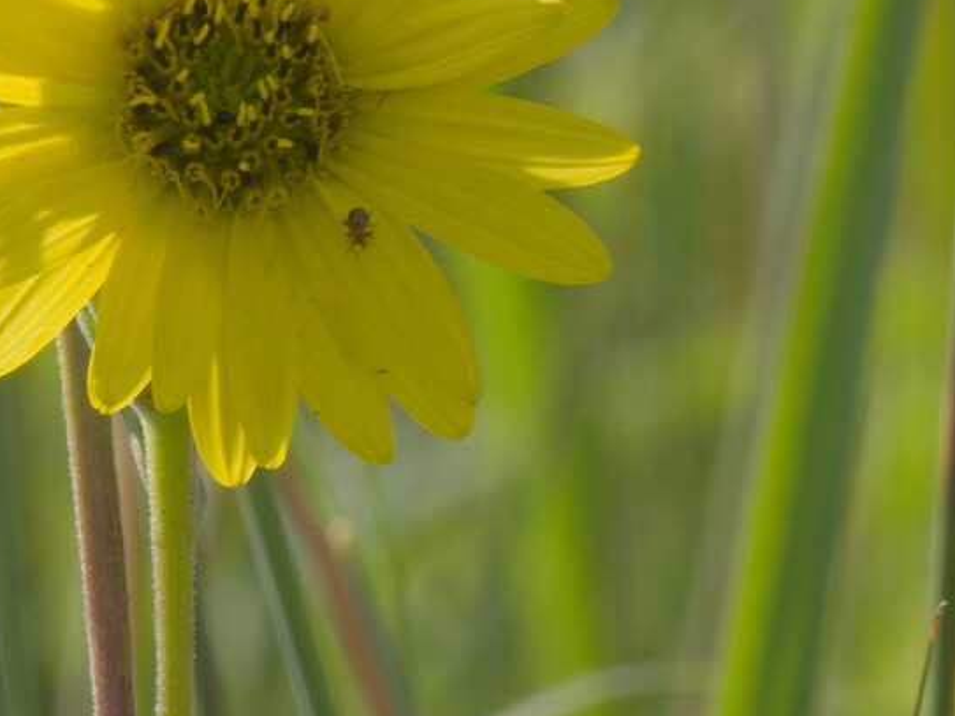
> How far is the flower disk florets seen at (x=234, y=94) from where the picture was taken?
9.4 inches
> How far is the yellow petal seen at (x=473, y=39) from where the picture was taken?
8.7 inches
